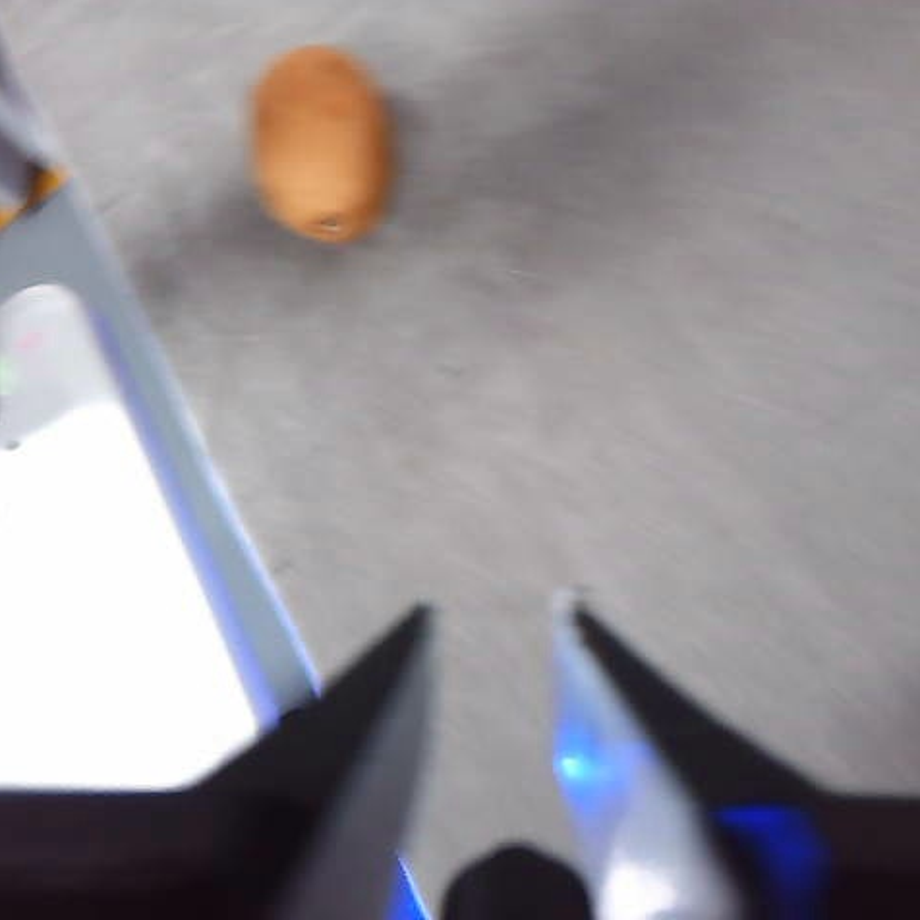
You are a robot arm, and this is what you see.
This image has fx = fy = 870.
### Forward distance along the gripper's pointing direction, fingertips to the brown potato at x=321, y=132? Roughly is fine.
Close to 26 centimeters.

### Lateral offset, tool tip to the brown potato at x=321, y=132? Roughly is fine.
Just about 7 centimeters left.

